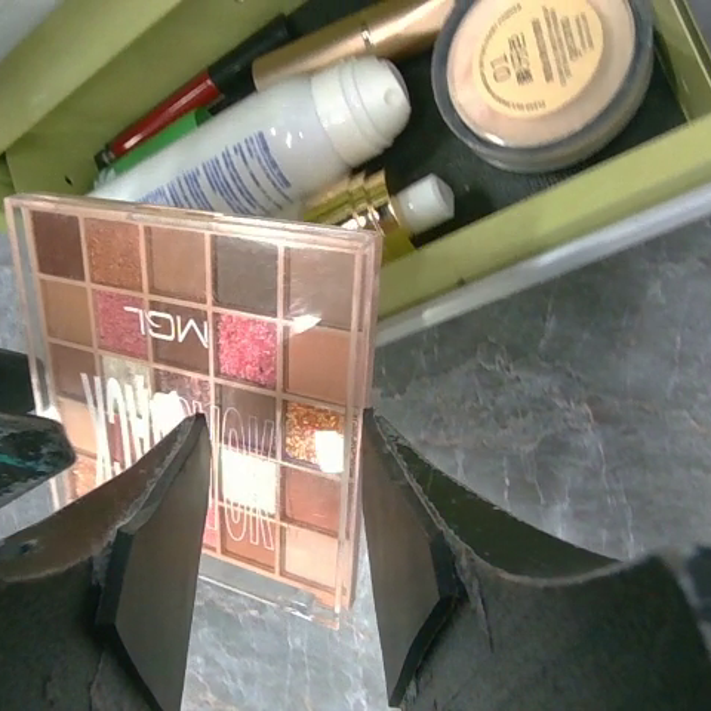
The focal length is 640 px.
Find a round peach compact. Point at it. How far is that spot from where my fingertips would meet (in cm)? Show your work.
Where the fingertips would meet: at (281, 430), depth ≈ 15.0 cm
Round peach compact: at (542, 62), depth ≈ 18.9 cm
Forward = object depth - fingertip depth = 18.9 - 15.0 = 3.9 cm
Right of the fingertips ≈ 7.7 cm
Down from the fingertips ≈ -10.4 cm
Total distance = √(forward² + right² + down²) = √(3.9² + 7.7² + (-10.4)²) = 13.5 cm
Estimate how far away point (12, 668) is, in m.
0.049
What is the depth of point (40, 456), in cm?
15.8
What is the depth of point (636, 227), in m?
0.157
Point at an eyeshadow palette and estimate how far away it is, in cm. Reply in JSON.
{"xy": [202, 311], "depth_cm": 15.9}
